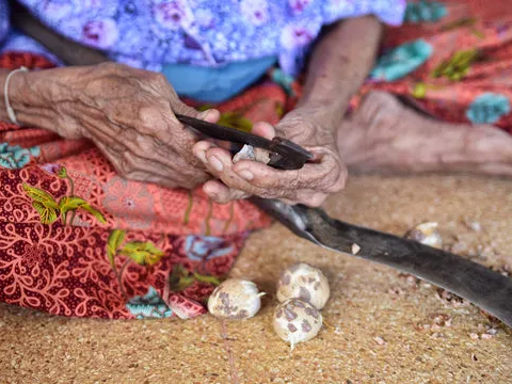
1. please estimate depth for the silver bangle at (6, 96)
Approx. 96.4 centimeters.
